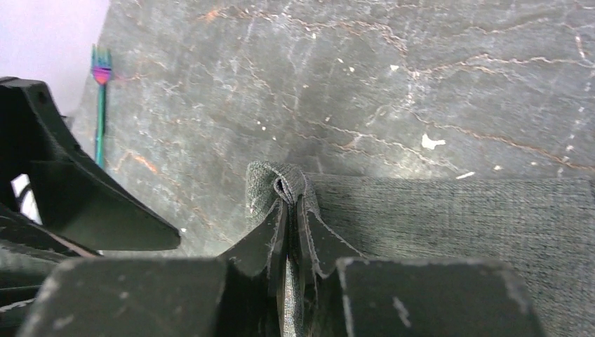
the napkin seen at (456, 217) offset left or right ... 0.071 m to the right
